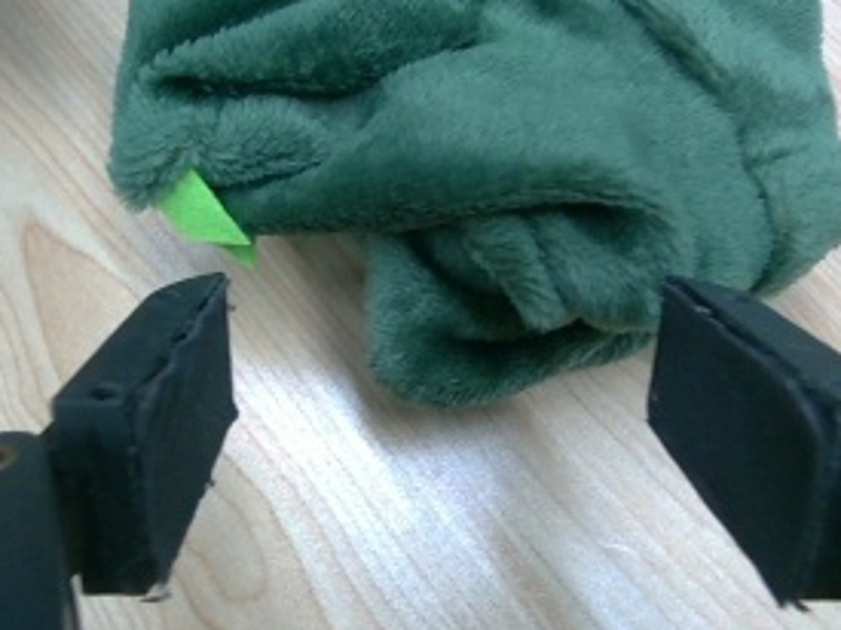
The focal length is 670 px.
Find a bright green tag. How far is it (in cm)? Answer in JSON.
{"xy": [203, 215], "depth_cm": 12.1}
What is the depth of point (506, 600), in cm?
12.7
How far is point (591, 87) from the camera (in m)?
0.118
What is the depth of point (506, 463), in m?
0.139
